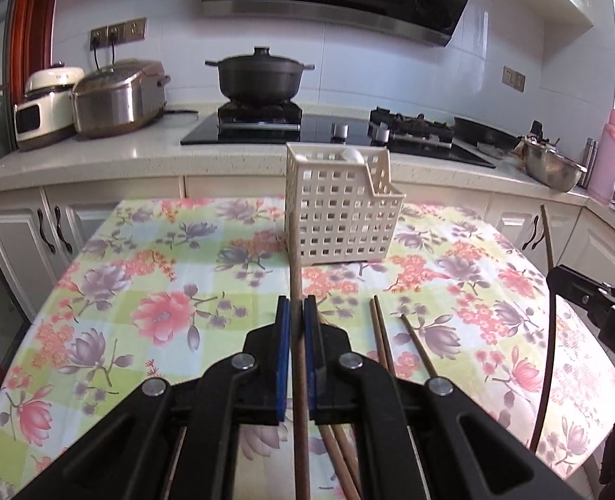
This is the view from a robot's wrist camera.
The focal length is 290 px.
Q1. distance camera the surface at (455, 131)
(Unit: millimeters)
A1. About 1031 mm.

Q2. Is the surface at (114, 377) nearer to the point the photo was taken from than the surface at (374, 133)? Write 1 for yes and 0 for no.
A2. 1

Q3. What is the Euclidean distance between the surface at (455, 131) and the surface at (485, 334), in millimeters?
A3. Close to 1028 mm.

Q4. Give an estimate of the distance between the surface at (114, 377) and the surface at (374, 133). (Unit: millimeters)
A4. approx 668 mm

